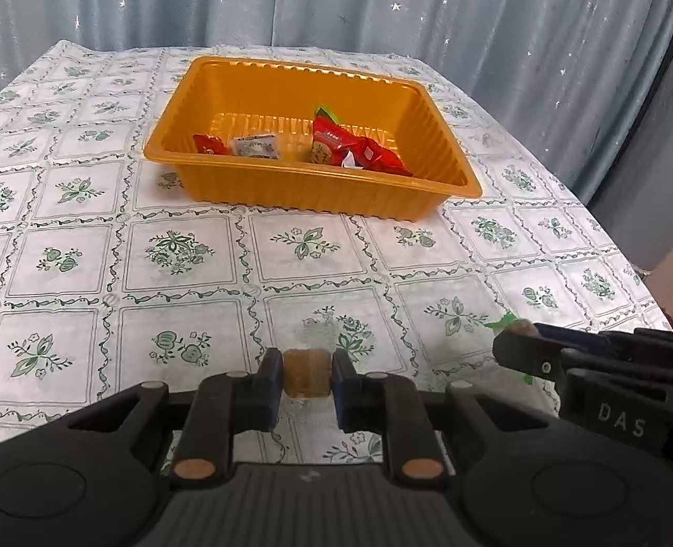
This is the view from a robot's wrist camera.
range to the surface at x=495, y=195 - 42.0 centimeters
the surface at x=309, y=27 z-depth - 69.4 centimeters
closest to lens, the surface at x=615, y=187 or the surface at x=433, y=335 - the surface at x=433, y=335
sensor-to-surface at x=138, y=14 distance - 56.0 centimeters
